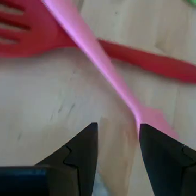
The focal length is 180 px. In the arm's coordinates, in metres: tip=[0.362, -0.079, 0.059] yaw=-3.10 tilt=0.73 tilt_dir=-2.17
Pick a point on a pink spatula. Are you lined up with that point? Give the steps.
Pink spatula: pixel (107, 76)
Going straight down, the gripper lands at: (89, 132)
Error right in the picture ≈ 0.006 m
Error up in the picture ≈ 0.045 m
Picture right, in the arm's axes = (cos(yaw), sin(yaw)) = (cos(-3.10), sin(-3.10)) = (-0.999, -0.042)
Picture up, in the arm's axes = (-sin(yaw), cos(yaw)) = (0.042, -0.999)
Move = error right · picture right + error up · picture up = 0.006 · (-0.999, -0.042) + 0.045 · (0.042, -0.999) = (-0.004, -0.045) m
New position = tip + move = (0.362, -0.079) + (-0.004, -0.045) = (0.358, -0.124) m
Length of the move = √((-0.004)² + (-0.045)²) = 0.045 m
Lined up (within 0.02 m)? 0.045 ≥ 0.02, so no
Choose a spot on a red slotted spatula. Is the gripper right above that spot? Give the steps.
Red slotted spatula: pixel (31, 38)
Going straight down, the gripper lands at: (89, 132)
Error right in the picture ≈ -0.054 m
Error up in the picture ≈ 0.063 m
Picture right, in the arm's axes = (cos(yaw), sin(yaw)) = (cos(-3.10), sin(-3.10)) = (-0.999, -0.042)
Picture up, in the arm's axes = (-sin(yaw), cos(yaw)) = (0.042, -0.999)
Move = error right · picture right + error up · picture up = -0.054 · (-0.999, -0.042) + 0.063 · (0.042, -0.999) = (0.057, -0.061) m
New position = tip + move = (0.362, -0.079) + (0.057, -0.061) = (0.419, -0.140) m
Length of the move = √(0.057² + (-0.061)²) = 0.083 m
Lined up (within 0.02 m)? 0.083 ≥ 0.02, so no
